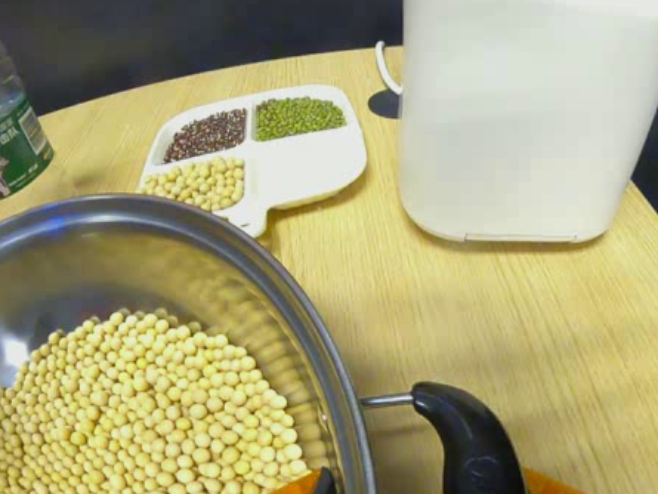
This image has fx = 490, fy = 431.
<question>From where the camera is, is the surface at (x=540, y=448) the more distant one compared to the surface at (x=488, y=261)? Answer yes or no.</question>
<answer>No</answer>
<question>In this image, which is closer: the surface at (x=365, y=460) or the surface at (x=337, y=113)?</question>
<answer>That's the surface at (x=365, y=460).</answer>
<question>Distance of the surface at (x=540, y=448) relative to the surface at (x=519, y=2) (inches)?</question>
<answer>roughly 7.7 inches</answer>
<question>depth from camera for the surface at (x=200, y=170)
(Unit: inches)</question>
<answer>I'd estimate 11.8 inches.</answer>
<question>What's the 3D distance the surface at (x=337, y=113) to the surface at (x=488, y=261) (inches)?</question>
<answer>Roughly 7.1 inches.</answer>
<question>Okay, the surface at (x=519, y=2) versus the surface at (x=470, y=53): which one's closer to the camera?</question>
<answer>The surface at (x=519, y=2) is the nearer one.</answer>
